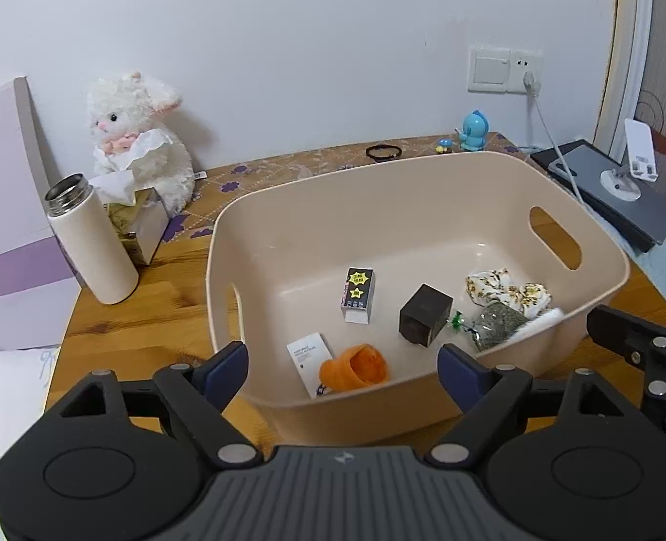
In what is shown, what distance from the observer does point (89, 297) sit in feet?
1.320

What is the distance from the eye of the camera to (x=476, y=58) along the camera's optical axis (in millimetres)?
541

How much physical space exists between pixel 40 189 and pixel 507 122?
0.912 m

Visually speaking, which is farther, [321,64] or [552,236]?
[321,64]

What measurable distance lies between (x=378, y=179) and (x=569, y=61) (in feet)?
2.043

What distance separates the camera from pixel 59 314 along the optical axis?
0.602 m

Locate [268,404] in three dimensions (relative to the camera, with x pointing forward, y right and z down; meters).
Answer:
(0.166, -0.032, 0.065)

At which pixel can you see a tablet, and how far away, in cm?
[592, 172], 58.3 cm

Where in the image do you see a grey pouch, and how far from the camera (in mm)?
[496, 325], 305 mm

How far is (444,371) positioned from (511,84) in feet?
2.236

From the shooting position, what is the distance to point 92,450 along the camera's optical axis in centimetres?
5.3

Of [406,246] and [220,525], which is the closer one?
[220,525]

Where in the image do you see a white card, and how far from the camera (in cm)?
[307,363], 29.9 cm

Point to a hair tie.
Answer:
(383, 151)

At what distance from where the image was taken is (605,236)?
232mm

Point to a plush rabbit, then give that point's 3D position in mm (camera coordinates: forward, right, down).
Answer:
(142, 138), at (436, -270, -183)

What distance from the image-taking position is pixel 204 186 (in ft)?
1.861

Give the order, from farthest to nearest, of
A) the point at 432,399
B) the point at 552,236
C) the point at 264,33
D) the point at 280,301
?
1. the point at 264,33
2. the point at 552,236
3. the point at 280,301
4. the point at 432,399

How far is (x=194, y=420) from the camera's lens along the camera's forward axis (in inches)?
2.83

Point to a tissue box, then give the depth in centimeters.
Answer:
[142,231], 42.3 centimeters

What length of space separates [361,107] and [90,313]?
535 millimetres

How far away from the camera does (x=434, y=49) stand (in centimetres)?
52.7

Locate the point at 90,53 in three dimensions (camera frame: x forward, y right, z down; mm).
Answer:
(411, -403, -350)
